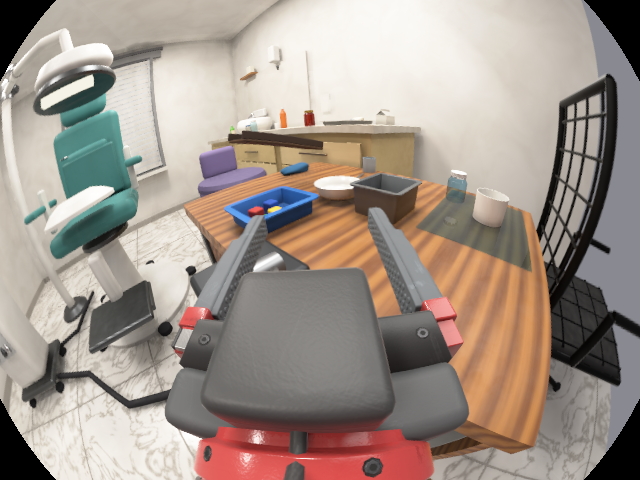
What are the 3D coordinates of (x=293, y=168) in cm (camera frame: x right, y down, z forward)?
(-13.8, -37.3, 107.5)

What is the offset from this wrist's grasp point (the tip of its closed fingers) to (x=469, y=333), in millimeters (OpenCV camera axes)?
(226, 155, 78)

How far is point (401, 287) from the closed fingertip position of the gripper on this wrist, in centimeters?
9.3

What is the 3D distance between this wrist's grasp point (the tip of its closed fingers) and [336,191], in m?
0.510

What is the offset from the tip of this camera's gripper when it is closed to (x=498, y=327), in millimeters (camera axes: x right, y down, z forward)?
(287, 155, 71)

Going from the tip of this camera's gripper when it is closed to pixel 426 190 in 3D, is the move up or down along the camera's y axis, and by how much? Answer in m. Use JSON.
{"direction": "up", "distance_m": 0.186}

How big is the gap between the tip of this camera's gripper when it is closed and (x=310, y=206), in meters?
0.462

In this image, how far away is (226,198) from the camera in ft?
2.809

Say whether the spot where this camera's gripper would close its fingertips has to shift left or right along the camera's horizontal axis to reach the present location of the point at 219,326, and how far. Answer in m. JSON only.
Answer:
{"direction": "left", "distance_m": 0.030}

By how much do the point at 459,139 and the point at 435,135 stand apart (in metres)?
0.203

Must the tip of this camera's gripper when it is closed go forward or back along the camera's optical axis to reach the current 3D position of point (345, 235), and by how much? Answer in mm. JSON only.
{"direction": "forward", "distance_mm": 350}

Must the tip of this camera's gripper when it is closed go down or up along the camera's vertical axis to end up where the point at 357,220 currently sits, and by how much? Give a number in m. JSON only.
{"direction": "up", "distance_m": 0.038}

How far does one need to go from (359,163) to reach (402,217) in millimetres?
707

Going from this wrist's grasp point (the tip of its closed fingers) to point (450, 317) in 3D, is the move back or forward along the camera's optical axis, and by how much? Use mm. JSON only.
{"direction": "back", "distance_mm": 100}

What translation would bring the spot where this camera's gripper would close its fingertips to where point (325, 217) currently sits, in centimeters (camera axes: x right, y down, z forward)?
(1.8, -4.9, 44.4)

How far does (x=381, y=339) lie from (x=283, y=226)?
0.557m

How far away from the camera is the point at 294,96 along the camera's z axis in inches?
86.35

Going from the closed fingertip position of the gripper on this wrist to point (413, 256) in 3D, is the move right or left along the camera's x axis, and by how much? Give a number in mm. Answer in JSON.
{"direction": "right", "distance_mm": 51}

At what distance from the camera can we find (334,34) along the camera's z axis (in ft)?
4.799

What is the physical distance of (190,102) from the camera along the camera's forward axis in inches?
102.69
